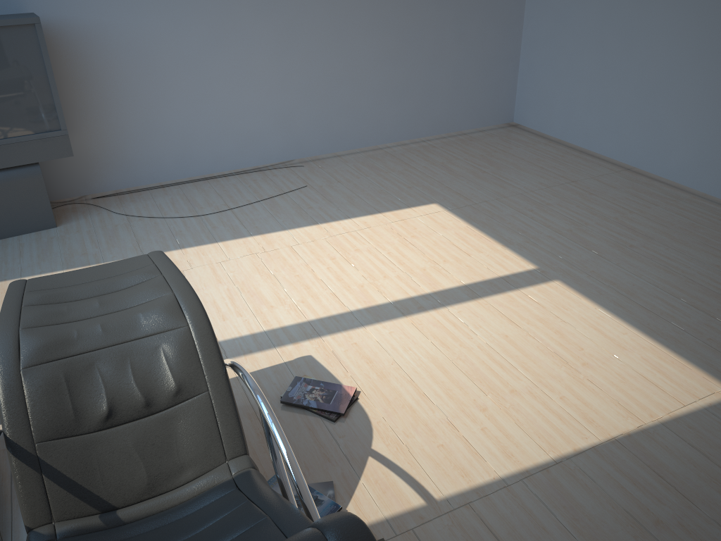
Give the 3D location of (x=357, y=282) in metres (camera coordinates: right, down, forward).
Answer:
(-0.02, 0.08, 3.86)

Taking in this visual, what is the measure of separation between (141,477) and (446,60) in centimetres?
513

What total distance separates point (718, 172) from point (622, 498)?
11.1 feet

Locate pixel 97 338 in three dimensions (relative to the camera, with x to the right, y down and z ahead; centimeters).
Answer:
(-93, 24, 221)

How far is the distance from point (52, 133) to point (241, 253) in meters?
1.63

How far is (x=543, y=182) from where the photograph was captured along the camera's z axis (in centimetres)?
531

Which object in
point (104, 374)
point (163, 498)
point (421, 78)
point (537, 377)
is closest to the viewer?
point (163, 498)

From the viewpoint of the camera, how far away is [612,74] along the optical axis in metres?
5.46

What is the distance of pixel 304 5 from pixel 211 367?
4.00 m

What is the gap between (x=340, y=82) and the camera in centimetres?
569

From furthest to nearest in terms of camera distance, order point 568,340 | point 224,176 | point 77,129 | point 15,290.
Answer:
point 224,176 > point 77,129 > point 568,340 > point 15,290

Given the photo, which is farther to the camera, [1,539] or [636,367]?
[636,367]

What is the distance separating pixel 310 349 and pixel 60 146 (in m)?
2.61

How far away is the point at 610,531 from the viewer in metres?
2.25

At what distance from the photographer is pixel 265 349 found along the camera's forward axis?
3262 millimetres

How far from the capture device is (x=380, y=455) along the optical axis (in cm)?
260

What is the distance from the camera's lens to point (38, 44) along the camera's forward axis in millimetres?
4181

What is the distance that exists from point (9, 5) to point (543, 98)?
471 cm

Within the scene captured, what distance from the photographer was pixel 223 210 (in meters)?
4.89

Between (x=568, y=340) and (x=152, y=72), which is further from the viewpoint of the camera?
(x=152, y=72)

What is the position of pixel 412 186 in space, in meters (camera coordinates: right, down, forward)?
(0.44, -0.71, 5.27)

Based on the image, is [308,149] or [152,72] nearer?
[152,72]

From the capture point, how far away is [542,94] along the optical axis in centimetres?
630
